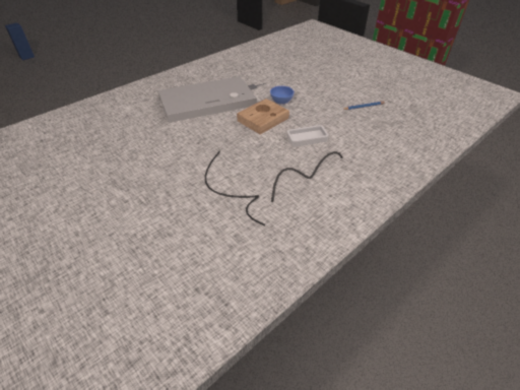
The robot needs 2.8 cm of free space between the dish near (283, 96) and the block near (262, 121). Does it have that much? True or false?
false

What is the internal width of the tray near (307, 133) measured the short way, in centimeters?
3.5

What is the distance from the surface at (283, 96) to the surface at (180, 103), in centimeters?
24.8

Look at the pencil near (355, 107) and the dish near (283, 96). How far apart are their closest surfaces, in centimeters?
11.8

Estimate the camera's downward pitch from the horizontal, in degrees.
44

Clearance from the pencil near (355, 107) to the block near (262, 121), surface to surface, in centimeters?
13.0

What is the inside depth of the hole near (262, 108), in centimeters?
1.8

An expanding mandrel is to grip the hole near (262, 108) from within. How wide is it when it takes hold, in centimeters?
3.5

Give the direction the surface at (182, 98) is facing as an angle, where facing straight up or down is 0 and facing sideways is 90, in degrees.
0

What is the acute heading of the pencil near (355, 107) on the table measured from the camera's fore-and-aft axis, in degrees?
73

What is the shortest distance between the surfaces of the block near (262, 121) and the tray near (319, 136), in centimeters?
4.3

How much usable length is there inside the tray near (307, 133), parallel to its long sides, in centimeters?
7.3

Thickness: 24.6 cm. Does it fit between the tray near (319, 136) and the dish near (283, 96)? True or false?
false

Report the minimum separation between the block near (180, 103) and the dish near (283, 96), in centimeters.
3.7

